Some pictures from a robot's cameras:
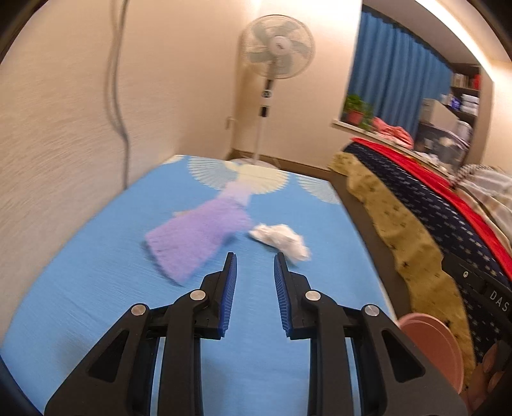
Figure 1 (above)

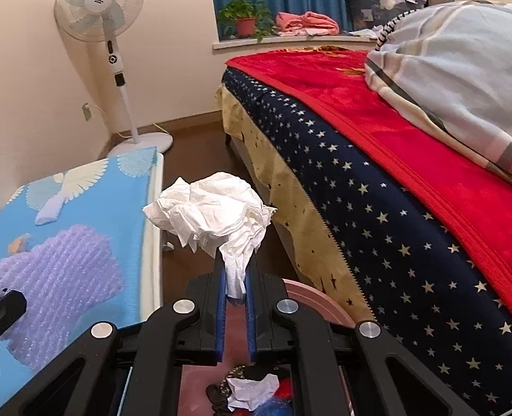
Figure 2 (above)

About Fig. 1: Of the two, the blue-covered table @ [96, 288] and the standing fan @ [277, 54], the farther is the standing fan.
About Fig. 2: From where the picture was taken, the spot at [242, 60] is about 882mm away.
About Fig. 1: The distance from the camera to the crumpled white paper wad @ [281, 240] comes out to 273mm.
